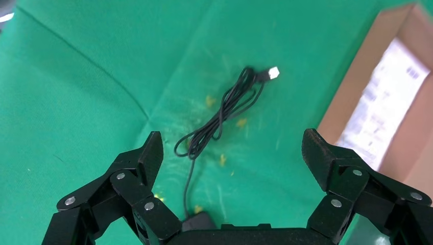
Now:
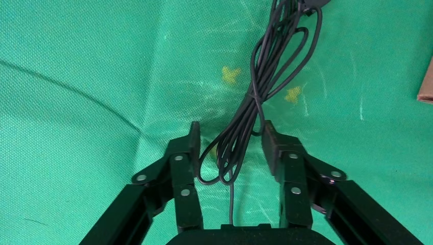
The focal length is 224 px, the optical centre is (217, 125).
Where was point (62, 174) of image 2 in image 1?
[91, 132]
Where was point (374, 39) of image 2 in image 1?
[291, 104]
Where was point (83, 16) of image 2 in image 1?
[140, 46]
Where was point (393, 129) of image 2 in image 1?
[294, 159]
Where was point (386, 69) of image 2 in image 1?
[295, 123]
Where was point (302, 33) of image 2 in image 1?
[252, 91]
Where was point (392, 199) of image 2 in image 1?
[287, 206]
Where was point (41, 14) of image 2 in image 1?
[118, 39]
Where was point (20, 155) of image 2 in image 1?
[70, 112]
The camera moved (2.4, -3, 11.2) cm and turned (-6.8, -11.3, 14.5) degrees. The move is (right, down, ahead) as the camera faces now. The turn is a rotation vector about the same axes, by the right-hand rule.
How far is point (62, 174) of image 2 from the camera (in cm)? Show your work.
Match in image 1: (91, 132)
Lens distortion: small
With the camera's turn undone = (91, 132) rotated by (6.8, 11.3, -14.5) degrees = (146, 130)
Parallax in x = 146 - 62 = 84 px
Pixels from centre = 146 - 217 = -71 px
Depth = (focal length × move right - pixels from centre × move ahead) / parallax = (224 × 2.4 - (-71) × 11.2) / 84 = (537.6 - (-795.2)) / 84 = 1332.8 / 84 = 15.9 cm
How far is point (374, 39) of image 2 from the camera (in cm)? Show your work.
Match in image 1: (291, 104)
Lens distortion: small
With the camera's turn undone = (291, 104) rotated by (6.8, 11.3, -14.5) degrees = (334, 48)
Parallax in x = 334 - 374 = -40 px
Pixels from centre = 334 - 217 = 117 px
Depth = (focal length × move right - pixels from centre × move ahead) / parallax = (224 × 2.4 - 117 × 11.2) / (-40) = (537.6 - 1310.4) / (-40) = -772.8 / (-40) = 19.3 cm
